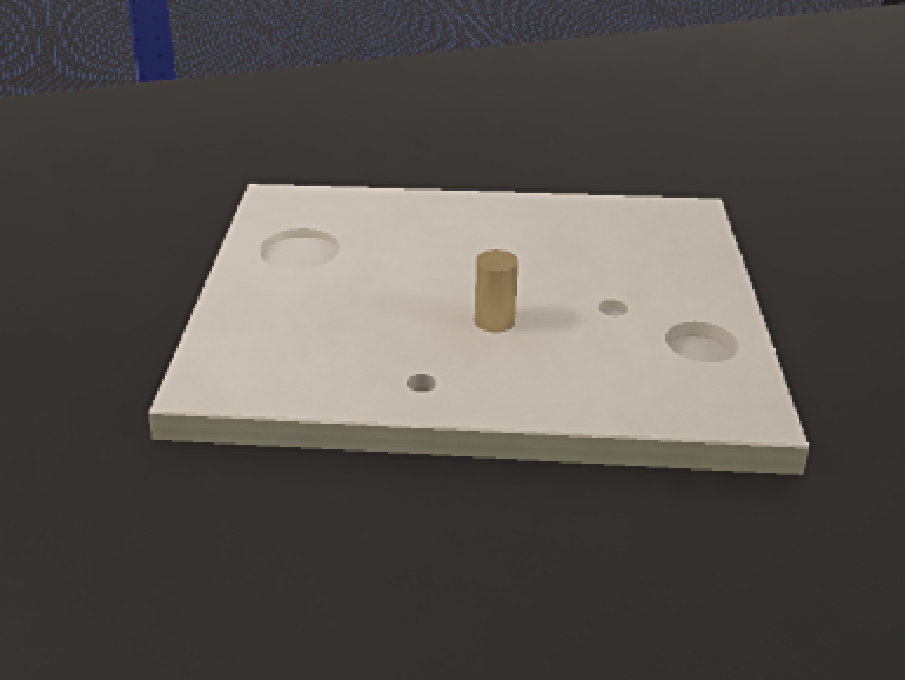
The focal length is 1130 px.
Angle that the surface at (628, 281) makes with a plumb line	90°
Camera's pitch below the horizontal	35°
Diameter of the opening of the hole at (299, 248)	0.024 metres
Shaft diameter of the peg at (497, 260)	0.011 metres
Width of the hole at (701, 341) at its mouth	0.019 metres
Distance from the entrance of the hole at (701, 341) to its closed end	0.005 metres
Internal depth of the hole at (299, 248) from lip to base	0.003 metres
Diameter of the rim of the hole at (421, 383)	0.007 metres
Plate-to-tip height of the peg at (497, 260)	0.019 metres
